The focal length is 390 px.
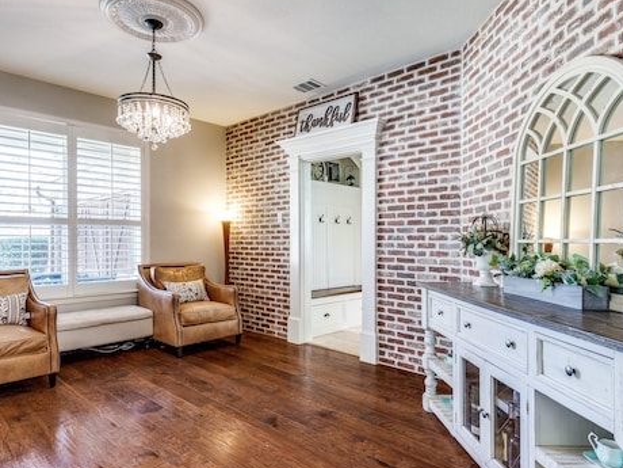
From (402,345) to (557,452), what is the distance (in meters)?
2.00

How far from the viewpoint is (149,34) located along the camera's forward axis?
9.33 feet

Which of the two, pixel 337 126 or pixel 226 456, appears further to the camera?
pixel 337 126

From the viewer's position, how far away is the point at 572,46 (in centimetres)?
202

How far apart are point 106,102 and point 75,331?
8.22ft

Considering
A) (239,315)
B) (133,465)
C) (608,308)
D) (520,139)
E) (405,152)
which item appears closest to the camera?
(608,308)

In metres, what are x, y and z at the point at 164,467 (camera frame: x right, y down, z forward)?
(-0.78, 1.23, 2.00)

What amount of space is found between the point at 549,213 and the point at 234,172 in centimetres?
395

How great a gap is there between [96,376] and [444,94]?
388 centimetres

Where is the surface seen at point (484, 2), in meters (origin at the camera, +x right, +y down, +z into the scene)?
(1.15, -1.55, 2.65)

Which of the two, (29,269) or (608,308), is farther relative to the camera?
(29,269)

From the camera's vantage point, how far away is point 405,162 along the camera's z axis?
3.59 meters

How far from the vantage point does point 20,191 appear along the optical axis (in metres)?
3.64

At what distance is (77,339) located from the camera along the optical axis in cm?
360

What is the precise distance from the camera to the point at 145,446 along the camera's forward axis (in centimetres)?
219

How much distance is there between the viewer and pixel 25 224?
3680 mm

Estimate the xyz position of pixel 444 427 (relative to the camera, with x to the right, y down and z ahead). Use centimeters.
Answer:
(83, 122, 248)

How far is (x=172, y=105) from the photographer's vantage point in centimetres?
280

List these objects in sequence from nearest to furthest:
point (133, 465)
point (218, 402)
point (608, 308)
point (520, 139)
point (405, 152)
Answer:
1. point (608, 308)
2. point (133, 465)
3. point (520, 139)
4. point (218, 402)
5. point (405, 152)

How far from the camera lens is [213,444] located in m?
2.24

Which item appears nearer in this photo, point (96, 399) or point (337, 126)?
point (96, 399)

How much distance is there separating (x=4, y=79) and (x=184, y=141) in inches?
74.9

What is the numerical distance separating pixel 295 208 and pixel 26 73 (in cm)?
299
